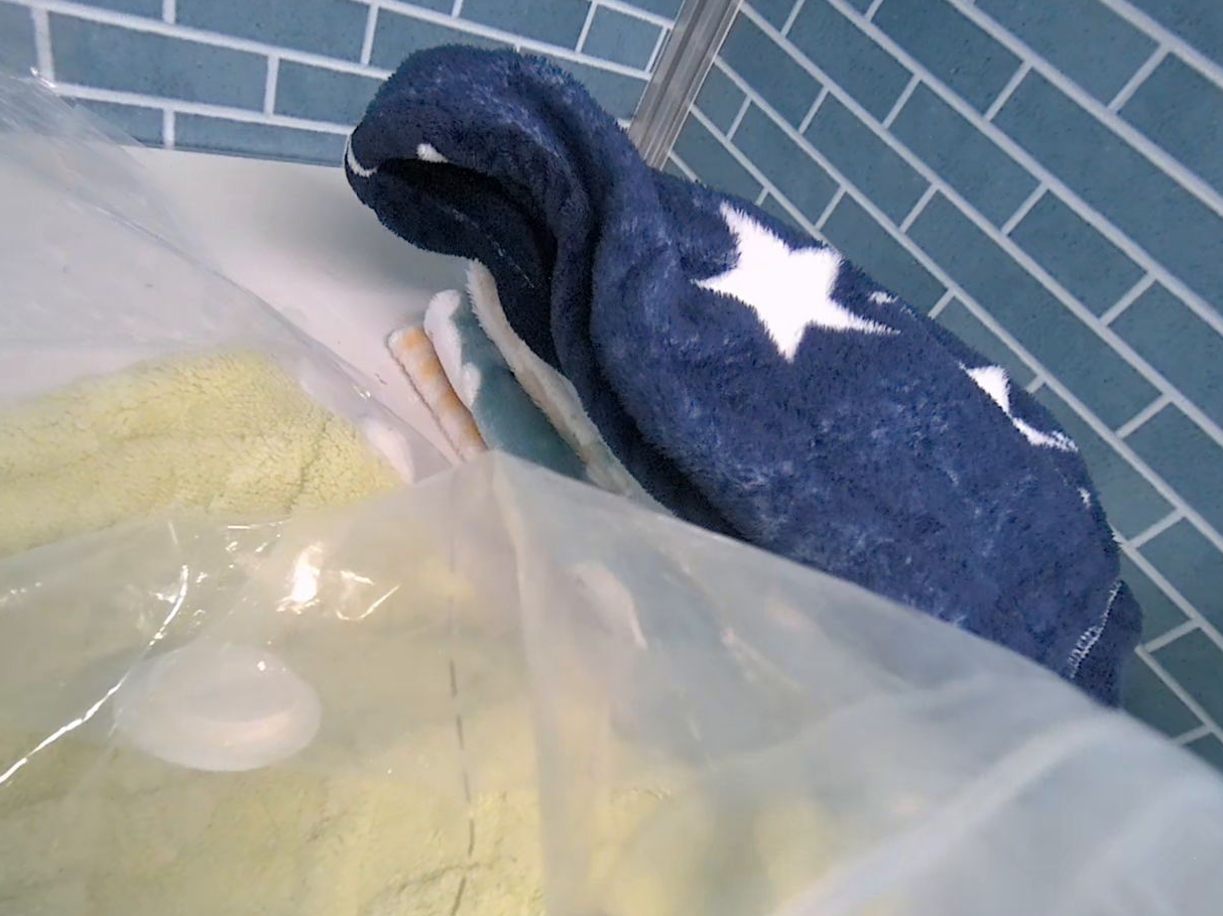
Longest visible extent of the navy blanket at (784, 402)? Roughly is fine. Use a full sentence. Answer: From one end to the other, the navy blanket at (784, 402) is roughly 39 centimetres.
